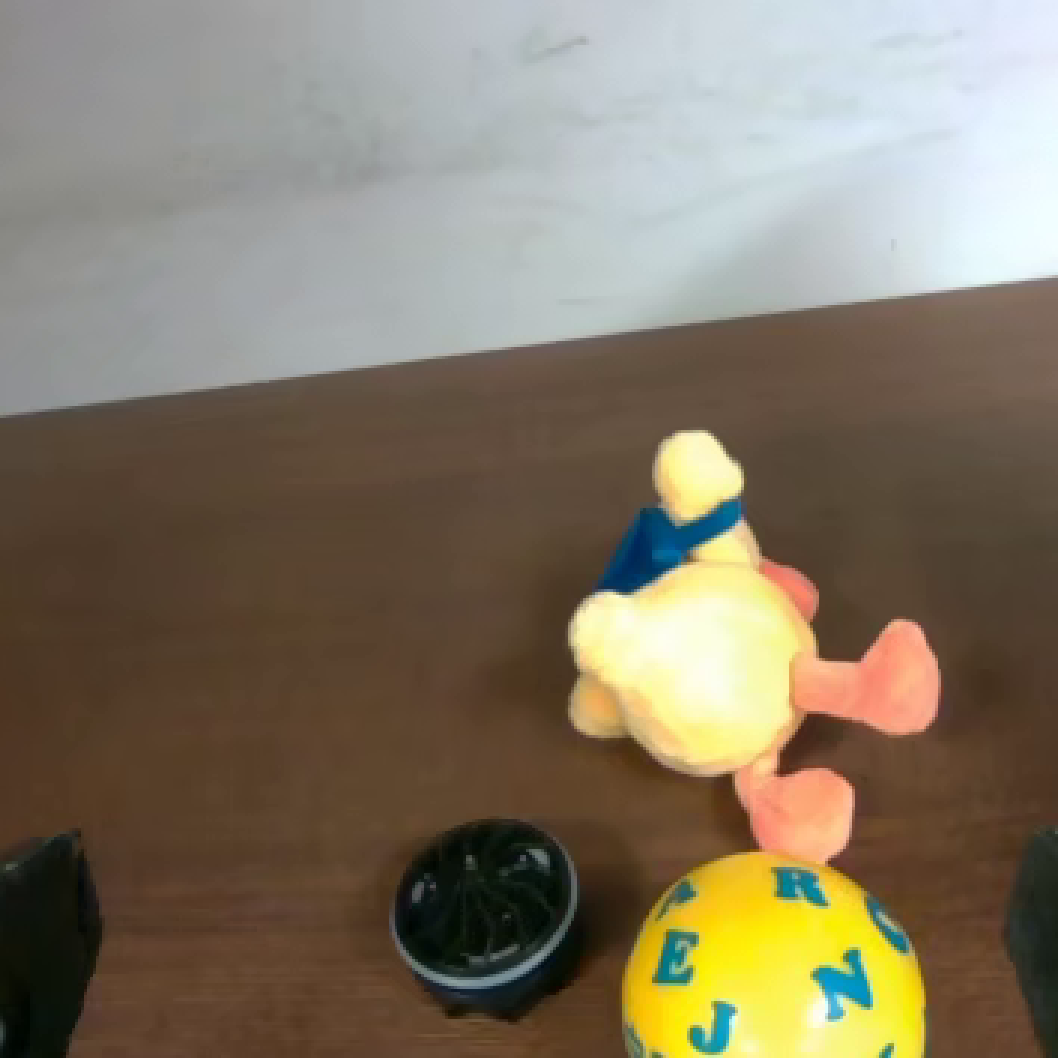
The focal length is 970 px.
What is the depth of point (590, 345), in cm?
61.3
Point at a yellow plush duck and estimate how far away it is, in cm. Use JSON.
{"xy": [706, 676], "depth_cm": 28.5}
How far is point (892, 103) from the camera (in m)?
0.54
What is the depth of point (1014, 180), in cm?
55.6
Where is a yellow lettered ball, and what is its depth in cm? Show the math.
Position in the image: (772, 975)
Endpoints: (629, 963), (916, 963)
Apparent size = 916 - 629 = 287 px
True size ~ 6.4 cm
Depth = focal length * true size / apparent size = 970 * 6.4 / 287 = 21.6 cm
